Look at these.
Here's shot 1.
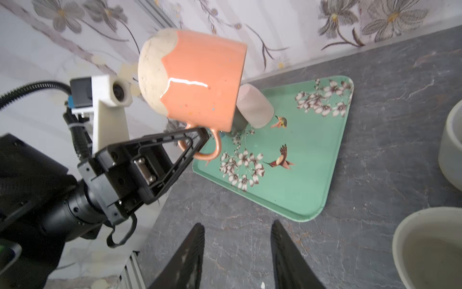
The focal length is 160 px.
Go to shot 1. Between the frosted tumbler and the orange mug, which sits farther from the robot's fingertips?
The frosted tumbler.

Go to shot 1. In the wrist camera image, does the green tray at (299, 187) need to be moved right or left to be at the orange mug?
Left.

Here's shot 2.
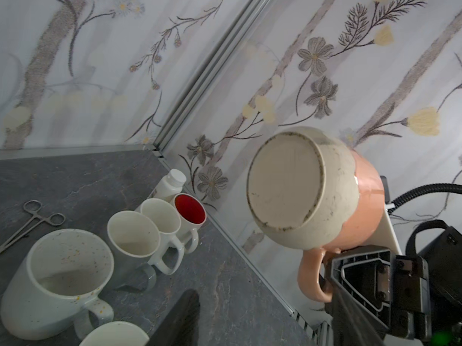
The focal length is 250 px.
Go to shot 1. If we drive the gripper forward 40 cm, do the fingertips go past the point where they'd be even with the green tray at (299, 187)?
Yes.

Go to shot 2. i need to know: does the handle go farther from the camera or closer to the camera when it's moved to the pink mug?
Closer.

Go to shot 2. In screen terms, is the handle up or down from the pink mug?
Down.

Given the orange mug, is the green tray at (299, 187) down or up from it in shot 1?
Down.

